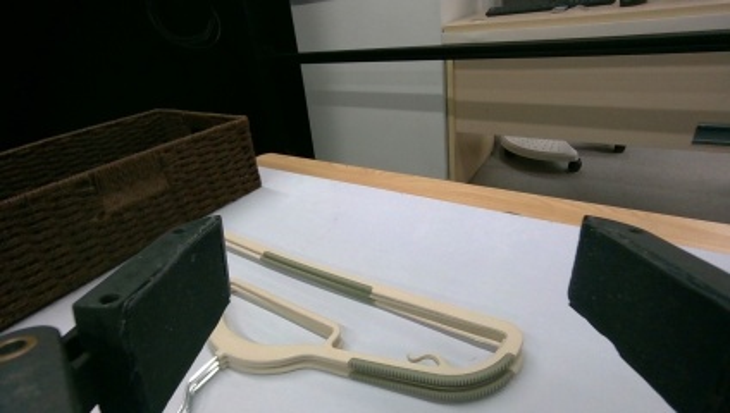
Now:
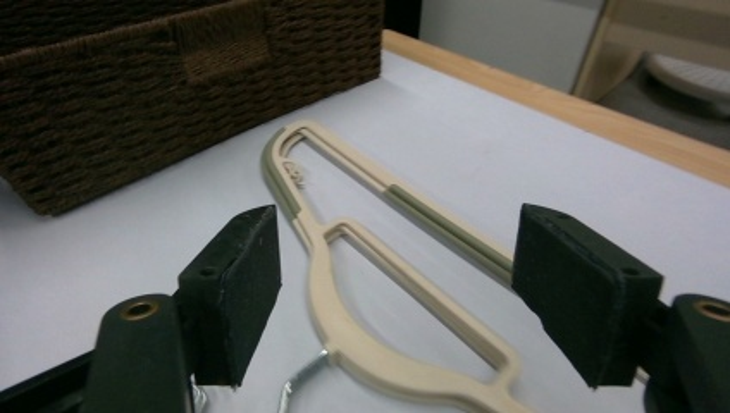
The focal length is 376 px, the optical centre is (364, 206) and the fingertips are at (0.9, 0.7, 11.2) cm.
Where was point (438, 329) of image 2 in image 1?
[293, 327]
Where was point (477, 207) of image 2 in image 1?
[326, 253]
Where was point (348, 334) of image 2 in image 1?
[231, 342]
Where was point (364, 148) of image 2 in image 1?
[247, 235]
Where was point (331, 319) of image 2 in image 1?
[220, 337]
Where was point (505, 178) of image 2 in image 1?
[346, 232]
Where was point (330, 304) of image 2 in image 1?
[220, 331]
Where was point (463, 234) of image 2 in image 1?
[313, 270]
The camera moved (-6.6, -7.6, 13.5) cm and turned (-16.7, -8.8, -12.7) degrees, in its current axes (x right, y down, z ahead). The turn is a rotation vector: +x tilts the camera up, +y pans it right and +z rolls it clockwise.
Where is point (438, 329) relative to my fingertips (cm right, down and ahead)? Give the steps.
In image 1: (293, 327)
Lens distortion: small
Without the rotation = (293, 327) rotated by (16.7, 8.8, 12.7) degrees = (342, 202)
Parallax in y = 202 - 329 = -127 px
Pixels from centre = 202 - 206 = -4 px
Depth = (focal length * move down - pixels from centre * move ahead) / parallax = (376 * (-7.6) - (-4) * 13.5) / (-127) = (-2857.6 - (-54)) / (-127) = -2803.6 / (-127) = 22.1 cm
Right of the camera = (x - centre x) * depth / focal length = (438 - 364) * 22.1 / 376 = 4.3 cm
Down from the camera = (y - centre y) * depth / focal length = (329 - 206) * 22.1 / 376 = 7.2 cm
From the fingertips = (right, down, depth) - fingertips = (4.3, 7.2, 22.1) - (0.9, 0.7, 11.2) = (3.4, 6.5, 10.9) cm
Would closing now pinch that exact spot? no
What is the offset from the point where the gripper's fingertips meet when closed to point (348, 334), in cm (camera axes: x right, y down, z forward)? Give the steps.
In image 1: (231, 342)
Lens distortion: small
Without the rotation = (231, 342) rotated by (16.7, 8.8, 12.7) degrees = (285, 201)
Parallax in y = 201 - 334 = -133 px
Pixels from centre = 201 - 206 = -5 px
Depth = (focal length * move down - pixels from centre * move ahead) / parallax = (376 * (-7.6) - (-5) * 13.5) / (-133) = (-2857.6 - (-67.5)) / (-133) = -2790.1 / (-133) = 21.0 cm
Right of the camera = (x - centre x) * depth / focal length = (348 - 364) * 21.0 / 376 = -0.9 cm
Down from the camera = (y - centre y) * depth / focal length = (334 - 206) * 21.0 / 376 = 7.1 cm
From the fingertips = (right, down, depth) - fingertips = (-0.9, 7.1, 21.0) - (0.9, 0.7, 11.2) = (-1.8, 6.4, 9.8) cm
Would closing now pinch that exact spot? no
